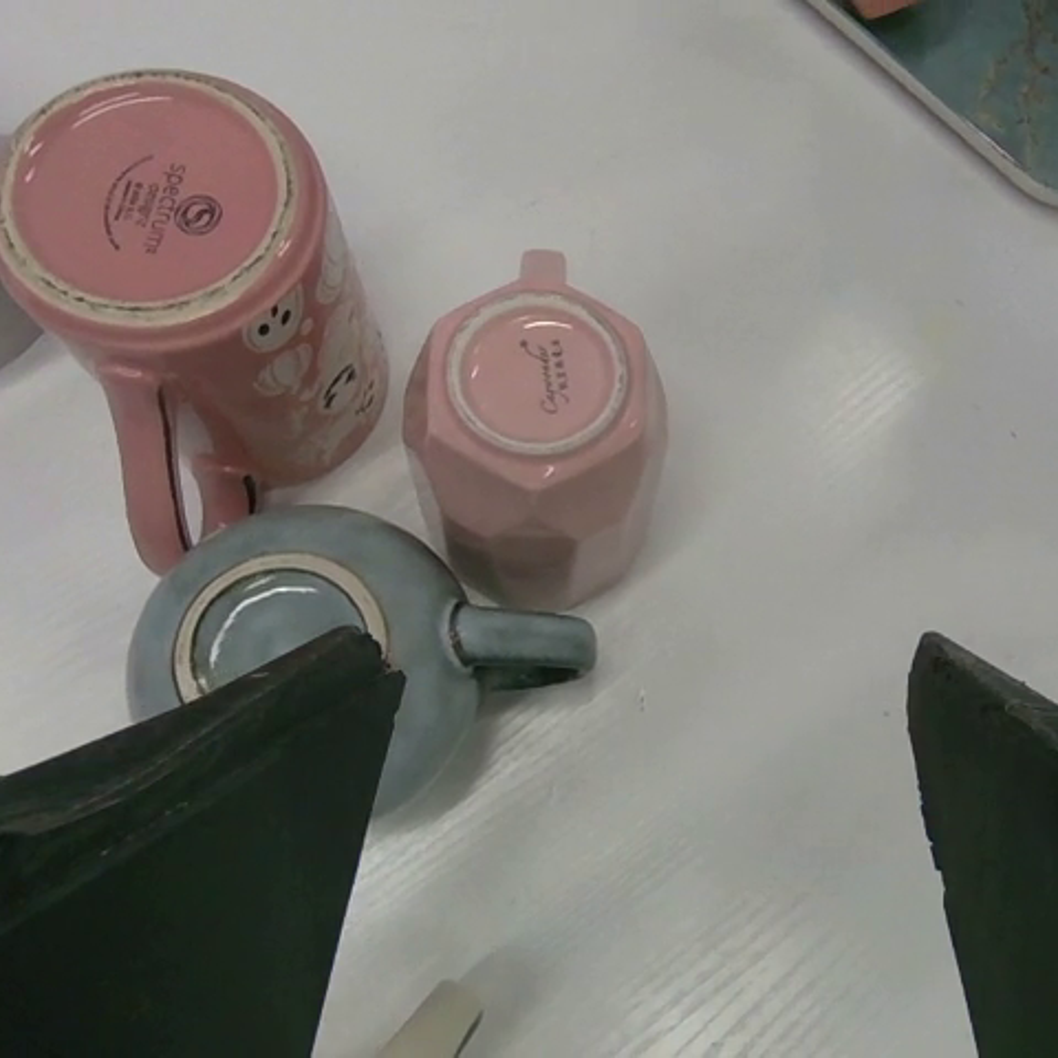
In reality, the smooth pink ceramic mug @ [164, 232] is 8 cm wide.
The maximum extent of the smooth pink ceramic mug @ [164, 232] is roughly 13 cm.
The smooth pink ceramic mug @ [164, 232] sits 25 cm from the camera.
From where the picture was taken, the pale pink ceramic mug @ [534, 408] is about 25 cm away.
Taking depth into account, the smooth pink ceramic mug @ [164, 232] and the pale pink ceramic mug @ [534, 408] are 11 cm apart.
